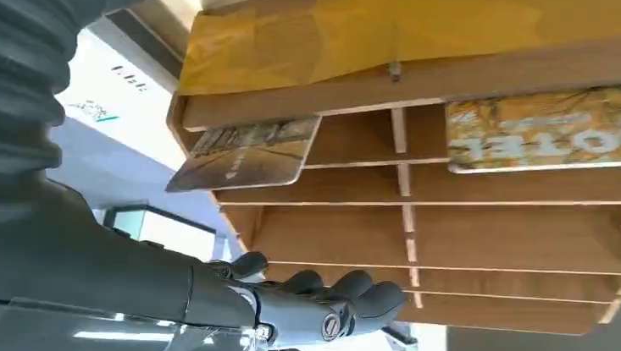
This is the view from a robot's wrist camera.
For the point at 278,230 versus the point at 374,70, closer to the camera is the point at 374,70.
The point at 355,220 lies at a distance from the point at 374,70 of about 10.8 centimetres.
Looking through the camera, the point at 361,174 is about 17.8 centimetres away.
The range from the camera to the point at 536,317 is 20.5 centimetres.
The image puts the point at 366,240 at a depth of 21.0 centimetres.
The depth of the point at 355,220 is 21.9 centimetres.
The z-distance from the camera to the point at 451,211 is 20.0 centimetres.
